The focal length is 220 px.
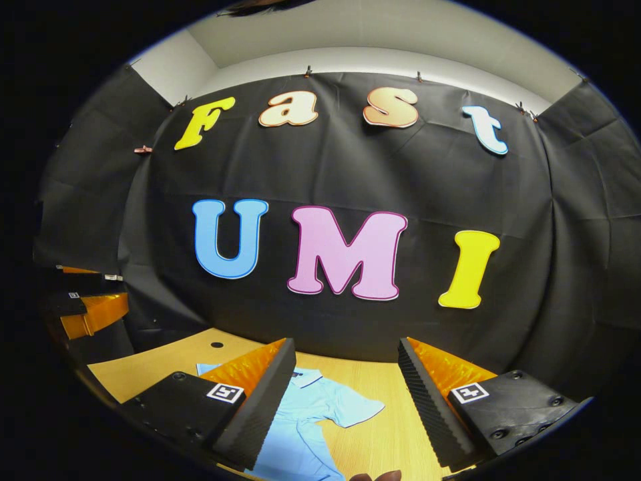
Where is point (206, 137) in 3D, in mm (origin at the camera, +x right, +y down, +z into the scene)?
(-497, -491, 714)

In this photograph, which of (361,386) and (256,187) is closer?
(361,386)

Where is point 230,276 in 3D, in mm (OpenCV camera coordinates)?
(-324, 141, 709)

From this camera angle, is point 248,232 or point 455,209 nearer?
point 455,209

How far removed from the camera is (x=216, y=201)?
706 mm

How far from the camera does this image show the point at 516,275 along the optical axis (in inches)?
20.33

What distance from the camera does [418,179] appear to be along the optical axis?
0.59m

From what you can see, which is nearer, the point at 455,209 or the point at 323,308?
the point at 455,209

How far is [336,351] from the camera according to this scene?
68.6 cm

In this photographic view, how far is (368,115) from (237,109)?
0.56m

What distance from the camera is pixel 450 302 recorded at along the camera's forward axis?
579 mm

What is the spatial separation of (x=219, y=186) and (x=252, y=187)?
14.6 centimetres

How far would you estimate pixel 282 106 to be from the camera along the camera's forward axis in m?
0.67

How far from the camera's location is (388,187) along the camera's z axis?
2.001 feet

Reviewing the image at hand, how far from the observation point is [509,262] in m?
0.52

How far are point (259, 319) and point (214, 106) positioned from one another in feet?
3.56

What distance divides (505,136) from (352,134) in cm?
63.5

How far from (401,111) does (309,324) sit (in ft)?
3.02

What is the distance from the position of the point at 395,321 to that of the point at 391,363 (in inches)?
9.08

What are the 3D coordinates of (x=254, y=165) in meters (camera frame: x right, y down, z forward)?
(-0.238, -0.296, 0.684)

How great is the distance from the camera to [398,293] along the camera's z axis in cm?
61.6
